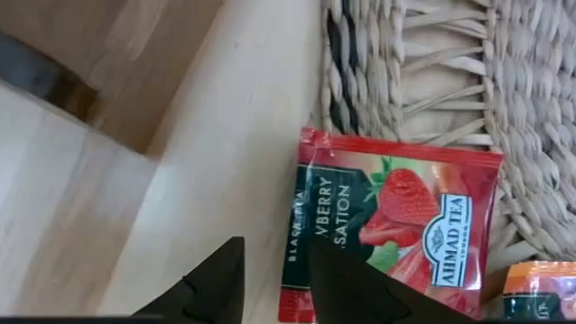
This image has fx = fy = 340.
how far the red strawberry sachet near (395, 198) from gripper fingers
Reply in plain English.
0.043 metres, roughly.
